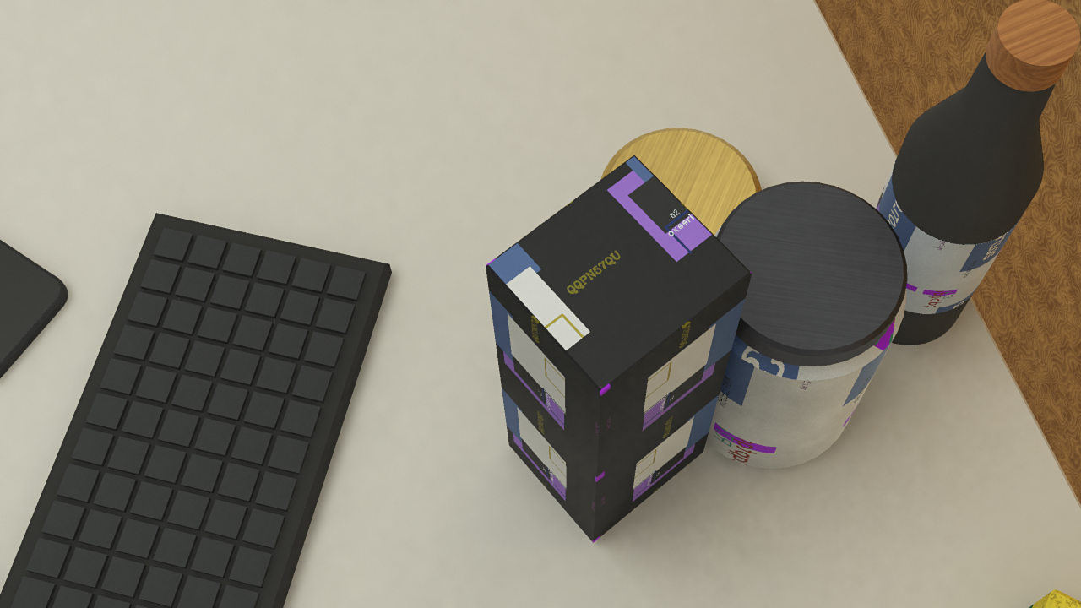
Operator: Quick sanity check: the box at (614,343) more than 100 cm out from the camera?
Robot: No.
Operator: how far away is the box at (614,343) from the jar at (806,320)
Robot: 10.7 cm.
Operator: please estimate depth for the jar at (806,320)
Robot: 56.4 cm.
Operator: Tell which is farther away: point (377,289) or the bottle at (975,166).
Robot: Point (377,289).
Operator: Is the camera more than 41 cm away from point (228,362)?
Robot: Yes.
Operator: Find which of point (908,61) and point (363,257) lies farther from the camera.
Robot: Point (908,61).
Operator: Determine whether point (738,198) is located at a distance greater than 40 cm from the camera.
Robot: Yes.
